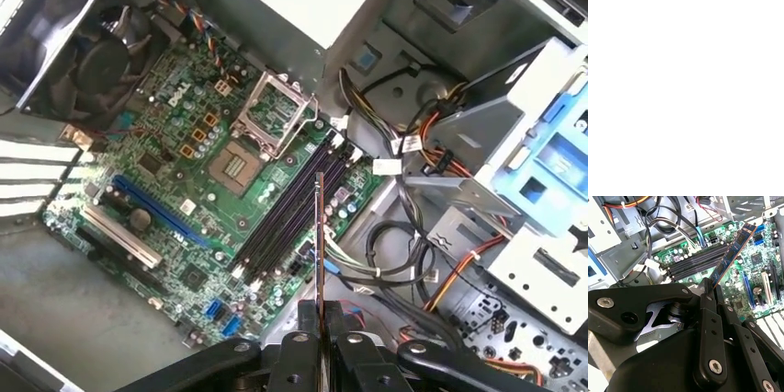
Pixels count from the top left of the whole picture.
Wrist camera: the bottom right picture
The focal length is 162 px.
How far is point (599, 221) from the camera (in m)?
0.16
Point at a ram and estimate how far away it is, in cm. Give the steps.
Position in the image: (730, 257)
Edge pixels: (713, 281), (751, 225)
Size in pixels = √((751 - 713)² + (281 - 225)²) = 68 px
Physical size ≈ 5.9 cm
Depth = focal length · physical size / size in pixels = 162 · 5.9 / 68 = 14.1 cm
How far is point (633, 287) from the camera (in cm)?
8.8
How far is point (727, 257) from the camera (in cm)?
15.1
